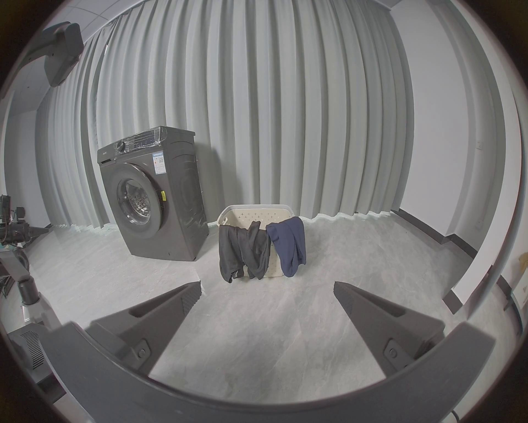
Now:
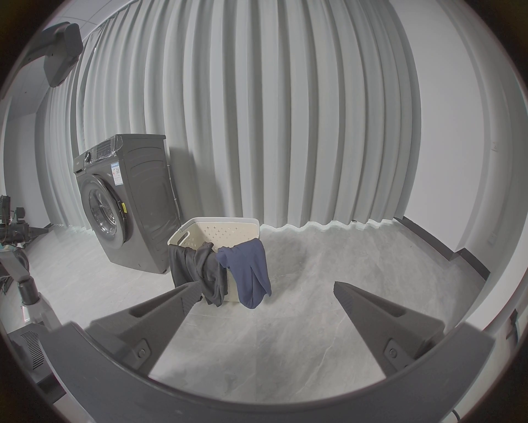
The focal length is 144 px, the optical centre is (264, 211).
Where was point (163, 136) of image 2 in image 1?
[193, 133]
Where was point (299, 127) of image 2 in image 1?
[312, 130]
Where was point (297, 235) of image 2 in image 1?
[309, 225]
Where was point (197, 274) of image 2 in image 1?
[249, 248]
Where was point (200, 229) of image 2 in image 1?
[234, 216]
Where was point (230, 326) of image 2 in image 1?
[270, 296]
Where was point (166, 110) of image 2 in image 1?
[192, 109]
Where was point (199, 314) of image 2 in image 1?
[238, 290]
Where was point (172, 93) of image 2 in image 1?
[197, 93]
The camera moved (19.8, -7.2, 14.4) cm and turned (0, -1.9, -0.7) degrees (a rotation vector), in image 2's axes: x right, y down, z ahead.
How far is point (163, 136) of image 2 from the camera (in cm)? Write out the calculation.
In image 1: (193, 133)
Lens distortion: too large to triangulate
Depth: about 76.9 cm
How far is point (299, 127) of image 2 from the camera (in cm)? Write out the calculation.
In image 1: (312, 130)
Lens distortion: too large to triangulate
Depth: about 93.0 cm
